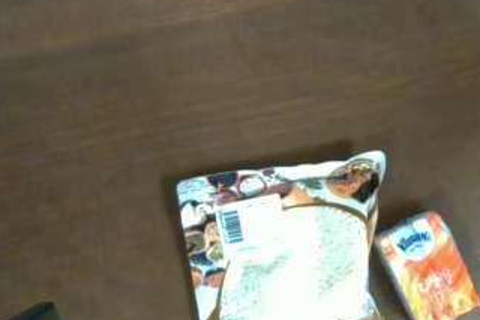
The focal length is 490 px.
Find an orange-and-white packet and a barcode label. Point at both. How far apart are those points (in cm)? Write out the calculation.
Orange-and-white packet: pixel (417, 248), depth ~ 35.1 cm
Barcode label: pixel (251, 218), depth ~ 35.8 cm
Offset in the image plane ~ 12.2 cm
Depth offset = 35.8 - 35.1 = 0.7 cm
Total distance = sqrt(offset in the image plane**2 + depth offset**2) = sqrt(12.2**2 + 0.7**2) = 12.2 cm
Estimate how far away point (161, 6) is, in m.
0.39
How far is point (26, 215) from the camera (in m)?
0.35
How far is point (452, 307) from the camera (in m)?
0.35
